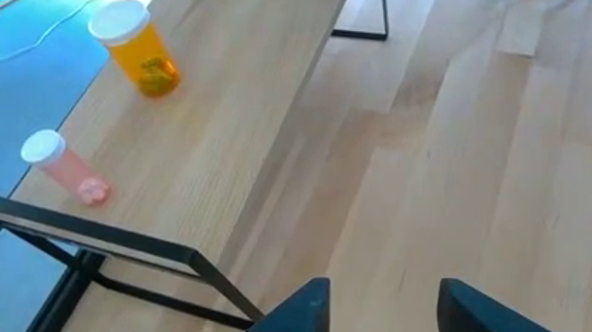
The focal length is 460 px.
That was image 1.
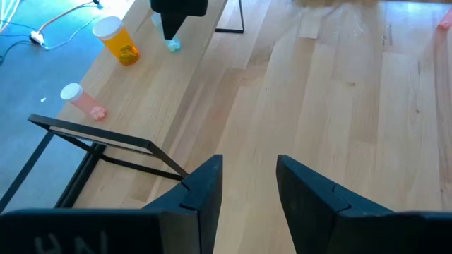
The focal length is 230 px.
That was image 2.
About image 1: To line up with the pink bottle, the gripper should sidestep left.
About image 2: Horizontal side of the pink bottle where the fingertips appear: right
